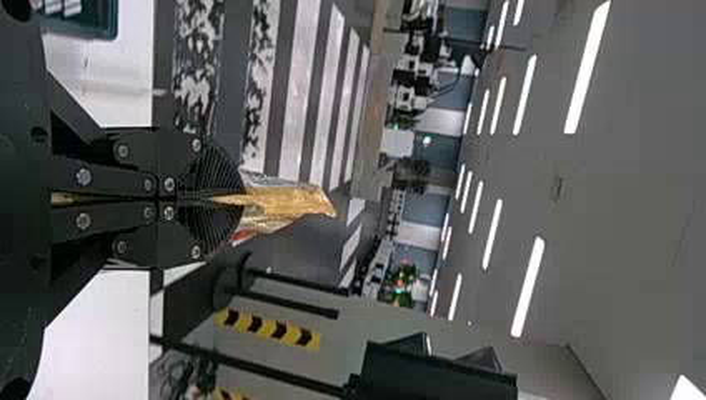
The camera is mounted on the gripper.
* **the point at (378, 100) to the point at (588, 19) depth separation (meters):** 3.4
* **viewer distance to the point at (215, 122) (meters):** 2.2
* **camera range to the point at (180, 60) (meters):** 1.8
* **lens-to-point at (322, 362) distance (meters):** 2.6
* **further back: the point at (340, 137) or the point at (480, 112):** point at (480, 112)
